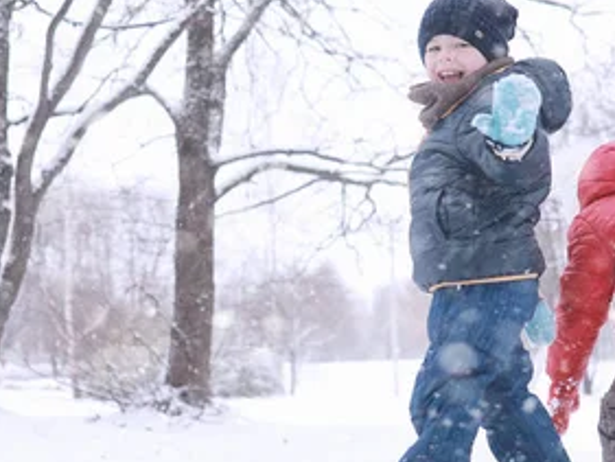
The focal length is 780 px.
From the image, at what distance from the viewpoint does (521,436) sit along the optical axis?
2393 mm

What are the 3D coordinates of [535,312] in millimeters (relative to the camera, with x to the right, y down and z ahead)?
(697, 247, 2428)

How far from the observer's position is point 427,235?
2.33 metres

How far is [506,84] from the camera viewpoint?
2122 mm

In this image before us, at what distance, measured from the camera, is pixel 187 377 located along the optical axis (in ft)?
23.4

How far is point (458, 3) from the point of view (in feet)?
8.21

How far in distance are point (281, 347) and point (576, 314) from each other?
28.8 metres

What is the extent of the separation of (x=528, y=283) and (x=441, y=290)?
257 mm

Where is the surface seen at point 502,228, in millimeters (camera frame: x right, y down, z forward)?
(568, -8, 2300)

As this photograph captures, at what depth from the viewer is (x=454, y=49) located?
2509 mm

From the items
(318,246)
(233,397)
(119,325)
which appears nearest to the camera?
(318,246)

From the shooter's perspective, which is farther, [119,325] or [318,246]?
[119,325]

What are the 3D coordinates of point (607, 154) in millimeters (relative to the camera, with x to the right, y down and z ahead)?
(1083, -279, 2850)

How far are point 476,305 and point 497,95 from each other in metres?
0.60

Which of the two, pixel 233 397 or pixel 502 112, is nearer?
pixel 502 112

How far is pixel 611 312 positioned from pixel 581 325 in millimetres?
213

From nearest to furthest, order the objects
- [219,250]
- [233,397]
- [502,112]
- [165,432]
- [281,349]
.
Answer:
[502,112]
[165,432]
[233,397]
[219,250]
[281,349]

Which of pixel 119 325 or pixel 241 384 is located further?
pixel 241 384

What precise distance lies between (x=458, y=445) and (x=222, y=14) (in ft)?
20.9

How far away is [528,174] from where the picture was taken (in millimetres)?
2217

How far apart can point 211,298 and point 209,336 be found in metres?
0.34

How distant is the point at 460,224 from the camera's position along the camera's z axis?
89.9 inches

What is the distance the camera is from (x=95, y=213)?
936 centimetres
